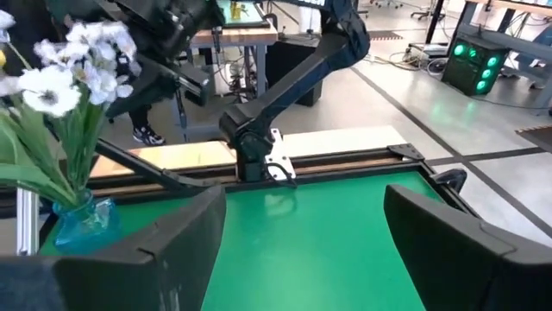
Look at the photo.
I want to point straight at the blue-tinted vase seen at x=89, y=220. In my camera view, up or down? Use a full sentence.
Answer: Aiming the end effector at the blue-tinted vase seen at x=89, y=220 requires, in the camera image, a move down.
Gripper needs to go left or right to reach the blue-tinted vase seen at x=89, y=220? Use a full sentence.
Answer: To center on the blue-tinted vase seen at x=89, y=220, the arm must translate left.
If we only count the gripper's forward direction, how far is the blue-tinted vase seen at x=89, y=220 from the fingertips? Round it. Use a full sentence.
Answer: In the pointing direction, the distance still to close between the jaws and the blue-tinted vase seen at x=89, y=220 is 0.22 meters.
